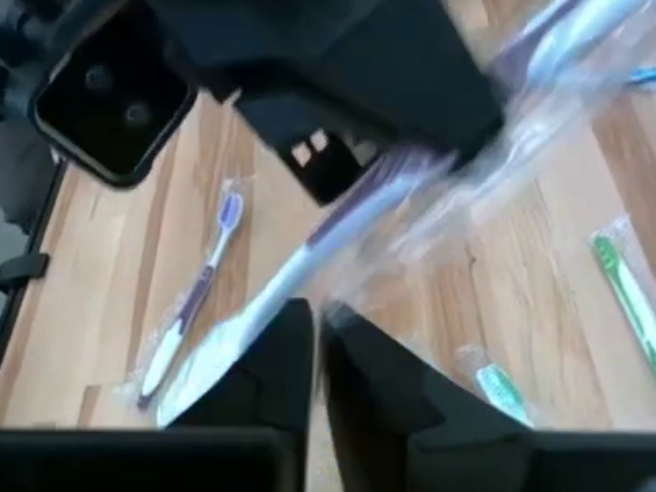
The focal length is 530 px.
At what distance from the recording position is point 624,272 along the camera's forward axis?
33.7 cm

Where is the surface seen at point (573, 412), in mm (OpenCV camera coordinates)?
(133, 91, 309)

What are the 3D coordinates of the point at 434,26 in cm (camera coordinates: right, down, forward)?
(2.0, -4.3, 10.5)

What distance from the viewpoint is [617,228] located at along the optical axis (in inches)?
14.08

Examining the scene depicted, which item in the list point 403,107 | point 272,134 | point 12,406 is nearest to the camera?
point 403,107

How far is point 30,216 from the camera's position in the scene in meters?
0.535

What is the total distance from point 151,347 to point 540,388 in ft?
0.889

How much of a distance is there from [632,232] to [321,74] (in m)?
0.308

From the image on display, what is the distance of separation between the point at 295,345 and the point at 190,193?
0.424 metres

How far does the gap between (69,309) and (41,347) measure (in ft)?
0.127

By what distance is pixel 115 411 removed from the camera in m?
0.383

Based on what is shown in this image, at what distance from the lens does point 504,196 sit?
391mm

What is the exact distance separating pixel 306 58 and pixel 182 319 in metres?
0.327

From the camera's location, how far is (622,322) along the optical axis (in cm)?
32.7

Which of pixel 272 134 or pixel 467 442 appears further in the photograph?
pixel 272 134

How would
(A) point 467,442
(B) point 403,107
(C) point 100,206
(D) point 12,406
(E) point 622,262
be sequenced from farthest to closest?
(C) point 100,206 → (D) point 12,406 → (E) point 622,262 → (B) point 403,107 → (A) point 467,442

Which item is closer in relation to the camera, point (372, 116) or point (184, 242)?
point (372, 116)

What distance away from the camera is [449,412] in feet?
0.211

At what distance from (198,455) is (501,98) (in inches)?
3.48

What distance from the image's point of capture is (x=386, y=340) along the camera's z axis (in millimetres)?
87

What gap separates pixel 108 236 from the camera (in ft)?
1.582

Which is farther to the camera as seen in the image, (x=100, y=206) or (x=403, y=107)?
(x=100, y=206)

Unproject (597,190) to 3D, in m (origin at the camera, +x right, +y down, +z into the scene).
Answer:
(0.179, -0.038, 0.375)
